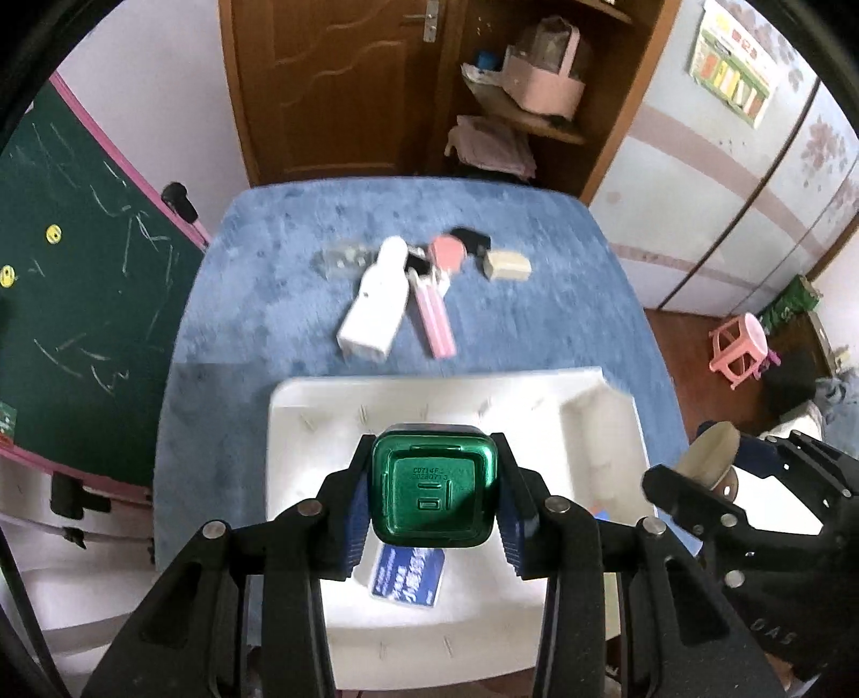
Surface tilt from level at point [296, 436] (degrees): 86
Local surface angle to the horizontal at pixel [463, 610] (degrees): 1
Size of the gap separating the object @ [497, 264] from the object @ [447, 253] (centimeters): 3.0
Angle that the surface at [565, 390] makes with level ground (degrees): 88
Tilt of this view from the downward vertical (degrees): 29
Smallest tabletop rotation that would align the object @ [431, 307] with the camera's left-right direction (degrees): 72
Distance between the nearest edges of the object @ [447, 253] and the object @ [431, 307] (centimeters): 2.9
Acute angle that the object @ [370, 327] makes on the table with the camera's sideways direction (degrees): 78
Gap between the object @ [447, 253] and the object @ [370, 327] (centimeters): 3.2
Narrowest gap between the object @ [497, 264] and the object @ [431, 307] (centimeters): 8.9
